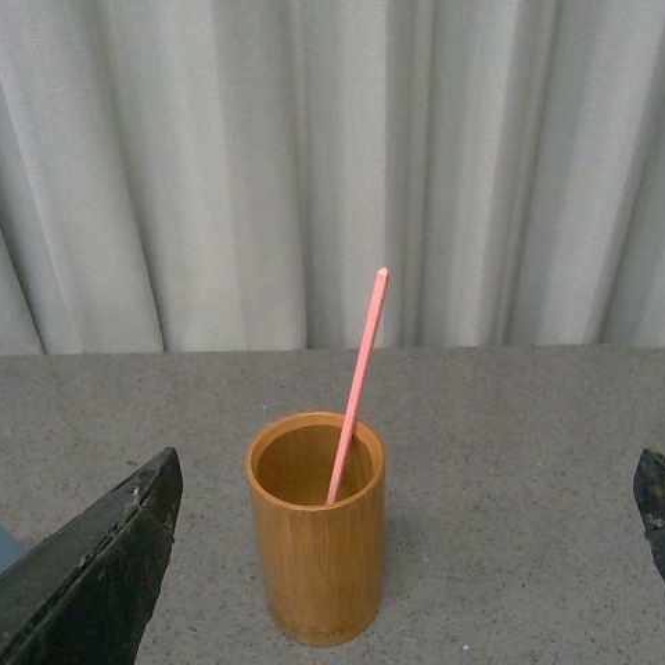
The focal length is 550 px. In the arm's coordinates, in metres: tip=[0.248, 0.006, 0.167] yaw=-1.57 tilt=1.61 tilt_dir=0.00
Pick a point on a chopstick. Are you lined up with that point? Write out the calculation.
Chopstick: pixel (358, 389)
Spot straight below the gripper: below the picture
Gap right in the picture ≈ -0.009 m
Gap up in the picture ≈ 0.203 m
Picture right, in the arm's axes = (cos(yaw), sin(yaw)) = (cos(-1.57), sin(-1.57)) = (0.001, -1.000)
Picture up, in the arm's axes = (-sin(yaw), cos(yaw)) = (1.000, 0.001)
Move = gap right × picture right + gap up × picture up = -0.009 × (0.001, -1.000) + 0.203 × (1.000, 0.001) = (0.203, 0.009) m
New position = tip + move = (0.248, 0.006) + (0.203, 0.009) = (0.451, 0.015) m
Distance to move = √(0.203² + 0.009²) = 0.203 m
Lined up (within 0.02 m)? 0.203 ≥ 0.02, so no
